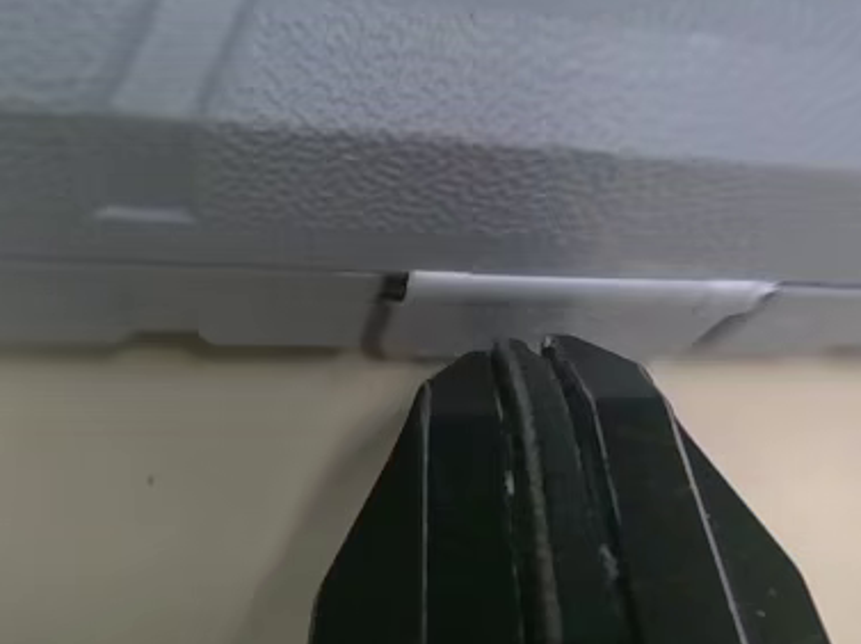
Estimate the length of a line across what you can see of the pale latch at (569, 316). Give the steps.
Real size: about 4.2 cm
Opposite edges: (377, 316), (738, 316)
Size in the image = 738 - 377 = 361 px
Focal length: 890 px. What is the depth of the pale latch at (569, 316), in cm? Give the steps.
Depth = focal length * real size / size in the image = 890 * 4.2 / 361 = 10.4 cm
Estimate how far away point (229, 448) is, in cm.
10.1
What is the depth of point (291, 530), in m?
0.10
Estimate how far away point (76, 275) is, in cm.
8.1
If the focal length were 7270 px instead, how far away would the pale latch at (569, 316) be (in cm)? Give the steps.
Depth = focal length * real size / size in the image = 7270 * 4.2 / 361 = 84.6 cm
